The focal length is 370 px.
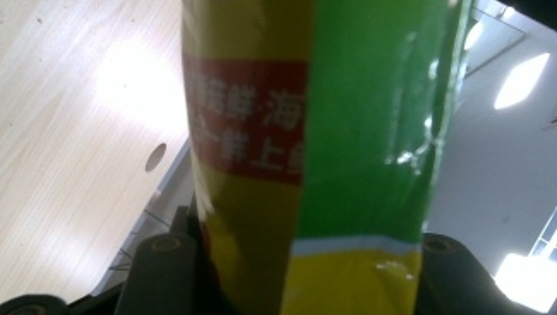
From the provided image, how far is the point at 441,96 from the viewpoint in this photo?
0.055 m

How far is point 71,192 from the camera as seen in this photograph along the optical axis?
373 mm

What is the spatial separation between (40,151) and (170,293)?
11.45 inches

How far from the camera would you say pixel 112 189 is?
1.535 ft

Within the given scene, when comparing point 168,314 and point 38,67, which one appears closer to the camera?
point 168,314

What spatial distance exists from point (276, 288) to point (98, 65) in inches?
11.97

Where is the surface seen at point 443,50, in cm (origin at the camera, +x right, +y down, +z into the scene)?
(2.2, -1.5, 5.3)

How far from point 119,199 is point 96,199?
0.068 m

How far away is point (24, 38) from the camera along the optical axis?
8.68 inches

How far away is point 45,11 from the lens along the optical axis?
8.85 inches

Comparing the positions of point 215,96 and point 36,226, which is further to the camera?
point 36,226

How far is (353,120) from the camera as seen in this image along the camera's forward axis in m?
0.053

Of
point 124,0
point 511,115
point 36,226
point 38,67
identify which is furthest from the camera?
point 511,115

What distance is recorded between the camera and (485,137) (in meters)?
3.472

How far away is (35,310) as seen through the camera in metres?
0.058

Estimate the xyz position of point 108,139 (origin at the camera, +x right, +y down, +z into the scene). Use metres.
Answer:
(-0.185, -0.020, 0.391)

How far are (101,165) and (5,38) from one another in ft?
0.714

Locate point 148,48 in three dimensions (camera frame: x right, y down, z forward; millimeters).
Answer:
(-132, -110, 367)

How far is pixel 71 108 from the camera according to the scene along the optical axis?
30.0 centimetres

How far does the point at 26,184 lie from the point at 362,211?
1.083 feet

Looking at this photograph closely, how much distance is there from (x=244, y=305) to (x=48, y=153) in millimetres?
308

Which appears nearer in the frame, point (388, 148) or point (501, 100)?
point (388, 148)

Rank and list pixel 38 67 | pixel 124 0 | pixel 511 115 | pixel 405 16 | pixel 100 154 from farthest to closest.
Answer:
1. pixel 511 115
2. pixel 100 154
3. pixel 124 0
4. pixel 38 67
5. pixel 405 16
